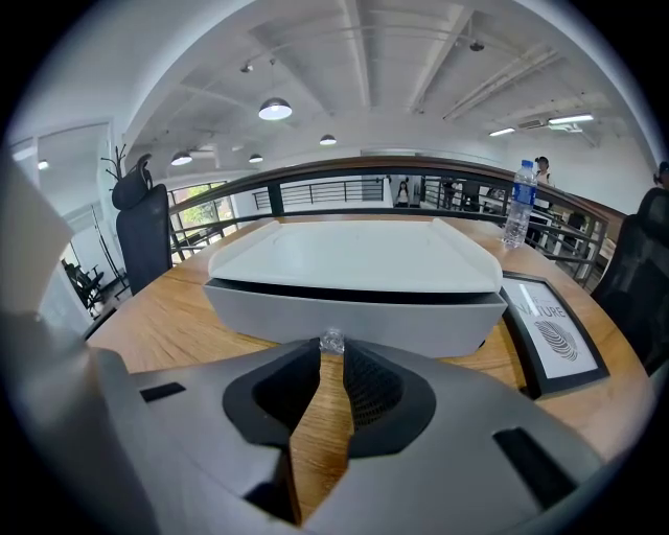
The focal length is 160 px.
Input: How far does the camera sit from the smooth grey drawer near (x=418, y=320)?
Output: The range from the camera to the smooth grey drawer near (x=418, y=320) is 10.0 centimeters.
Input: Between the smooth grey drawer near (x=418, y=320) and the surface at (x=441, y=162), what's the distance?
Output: The smooth grey drawer near (x=418, y=320) and the surface at (x=441, y=162) are 74.4 centimeters apart.
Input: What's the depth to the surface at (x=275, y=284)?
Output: Along the camera's viewing axis, the surface at (x=275, y=284) is 12.0 centimeters out.
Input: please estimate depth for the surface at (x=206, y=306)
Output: Seen from the camera, the surface at (x=206, y=306) lies at a depth of 19.0 centimeters.
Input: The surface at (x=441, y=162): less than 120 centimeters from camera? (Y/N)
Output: Y
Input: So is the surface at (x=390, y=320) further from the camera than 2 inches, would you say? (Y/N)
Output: Y
